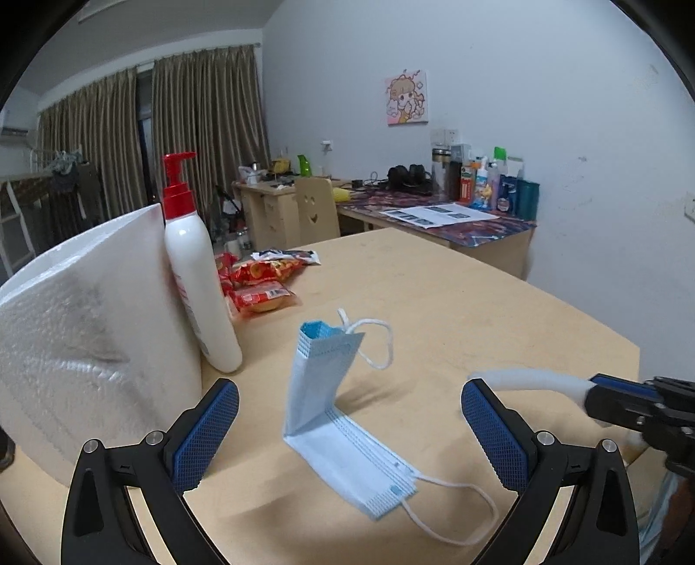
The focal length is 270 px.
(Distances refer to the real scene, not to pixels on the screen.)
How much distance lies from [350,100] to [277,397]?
1.887 metres

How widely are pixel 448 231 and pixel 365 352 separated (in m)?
0.462

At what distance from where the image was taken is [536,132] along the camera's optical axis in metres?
0.651

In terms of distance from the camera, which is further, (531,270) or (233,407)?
(531,270)

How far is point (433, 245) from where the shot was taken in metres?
0.517

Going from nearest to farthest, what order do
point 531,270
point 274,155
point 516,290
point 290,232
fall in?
1. point 516,290
2. point 531,270
3. point 290,232
4. point 274,155

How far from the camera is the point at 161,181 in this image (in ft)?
8.049

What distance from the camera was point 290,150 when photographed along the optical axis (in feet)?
8.096

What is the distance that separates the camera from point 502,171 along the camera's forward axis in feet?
2.680

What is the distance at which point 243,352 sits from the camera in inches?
10.28

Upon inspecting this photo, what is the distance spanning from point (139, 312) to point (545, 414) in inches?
11.95

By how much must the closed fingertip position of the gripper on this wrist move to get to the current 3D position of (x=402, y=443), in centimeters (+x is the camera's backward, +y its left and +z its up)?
(-3.9, -3.8, -6.6)

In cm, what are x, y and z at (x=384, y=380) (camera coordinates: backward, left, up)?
(-22.5, -3.1, -6.8)

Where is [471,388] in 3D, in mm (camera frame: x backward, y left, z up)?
(-99, -51, -36)

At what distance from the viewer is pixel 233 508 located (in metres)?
0.123

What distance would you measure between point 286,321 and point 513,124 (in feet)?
3.535

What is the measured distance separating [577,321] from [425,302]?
0.234m

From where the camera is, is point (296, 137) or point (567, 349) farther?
point (296, 137)

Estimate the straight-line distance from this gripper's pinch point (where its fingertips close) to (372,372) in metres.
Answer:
0.109

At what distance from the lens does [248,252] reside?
2.615 m

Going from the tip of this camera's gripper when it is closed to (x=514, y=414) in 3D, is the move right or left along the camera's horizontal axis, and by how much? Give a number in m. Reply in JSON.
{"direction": "right", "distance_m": 0.059}

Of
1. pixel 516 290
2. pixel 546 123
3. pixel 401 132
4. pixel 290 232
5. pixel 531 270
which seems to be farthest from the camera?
pixel 290 232

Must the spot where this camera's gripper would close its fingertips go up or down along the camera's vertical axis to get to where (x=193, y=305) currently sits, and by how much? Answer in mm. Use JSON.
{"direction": "up", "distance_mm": 32}

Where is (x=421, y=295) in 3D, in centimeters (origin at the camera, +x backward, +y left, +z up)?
(-34.9, -9.7, 0.9)

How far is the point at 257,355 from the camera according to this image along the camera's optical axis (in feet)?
0.840

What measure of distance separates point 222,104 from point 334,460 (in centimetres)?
382.4

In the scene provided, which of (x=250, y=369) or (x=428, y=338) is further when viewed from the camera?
(x=428, y=338)
